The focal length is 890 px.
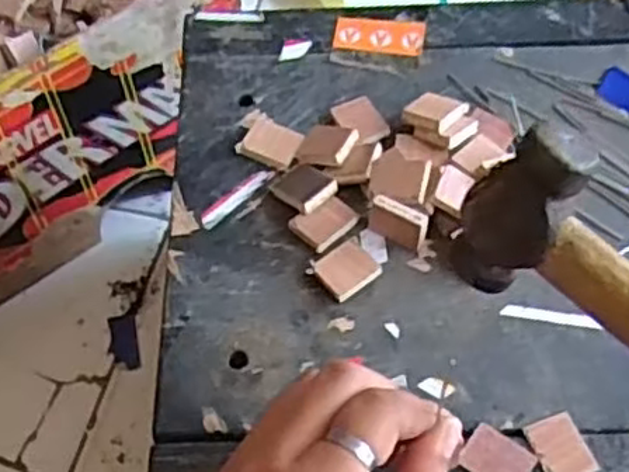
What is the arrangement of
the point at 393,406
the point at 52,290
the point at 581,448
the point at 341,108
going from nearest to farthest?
the point at 393,406
the point at 581,448
the point at 341,108
the point at 52,290

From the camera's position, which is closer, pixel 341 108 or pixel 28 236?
pixel 341 108

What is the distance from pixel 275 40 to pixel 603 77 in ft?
0.54

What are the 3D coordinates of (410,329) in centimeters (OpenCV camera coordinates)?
(3.9, 3.8, 36.4)

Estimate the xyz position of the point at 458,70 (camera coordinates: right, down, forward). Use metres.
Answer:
(0.072, -0.082, 0.443)

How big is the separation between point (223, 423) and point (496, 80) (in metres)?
0.22

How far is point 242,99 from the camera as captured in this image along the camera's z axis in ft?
1.43

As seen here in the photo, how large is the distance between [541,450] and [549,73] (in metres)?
0.20

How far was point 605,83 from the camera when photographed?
0.43 metres

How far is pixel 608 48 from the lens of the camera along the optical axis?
0.45 metres

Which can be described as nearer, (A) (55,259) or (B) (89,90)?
(B) (89,90)

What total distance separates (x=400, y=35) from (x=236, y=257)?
0.15m

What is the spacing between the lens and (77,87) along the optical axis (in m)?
0.54

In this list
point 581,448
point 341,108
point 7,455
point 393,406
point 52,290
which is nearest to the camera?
point 393,406

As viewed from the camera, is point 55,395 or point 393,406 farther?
point 55,395

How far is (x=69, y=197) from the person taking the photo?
58.8cm

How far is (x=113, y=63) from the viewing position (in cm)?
53.5

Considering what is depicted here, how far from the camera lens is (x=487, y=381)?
35.0 centimetres

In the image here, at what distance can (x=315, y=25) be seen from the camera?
1.516ft

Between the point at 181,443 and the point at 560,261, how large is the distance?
0.17 m

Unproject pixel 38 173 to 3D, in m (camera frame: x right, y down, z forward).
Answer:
(-0.174, -0.039, 0.554)

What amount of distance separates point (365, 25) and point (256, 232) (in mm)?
137

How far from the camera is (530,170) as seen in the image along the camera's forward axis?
0.728 feet
